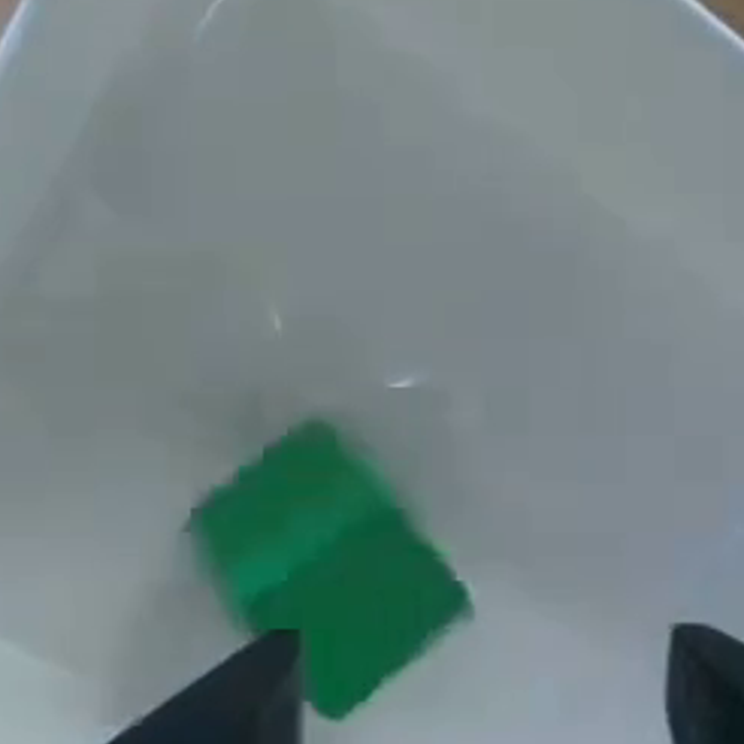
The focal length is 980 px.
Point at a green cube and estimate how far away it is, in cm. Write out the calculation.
Location: (328, 567)
Opposite edges: (243, 468), (406, 663)
Size in pixels = sqrt((406 - 243)^2 + (663 - 468)^2) = 254 px
True size ≈ 4.5 cm
Depth = focal length * true size / size in pixels = 980 * 4.5 / 254 = 17.4 cm
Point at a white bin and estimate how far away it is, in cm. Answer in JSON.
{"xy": [415, 195], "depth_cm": 17.6}
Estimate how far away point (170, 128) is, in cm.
16.4
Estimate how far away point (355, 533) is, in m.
0.159
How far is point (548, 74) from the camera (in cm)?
17.3
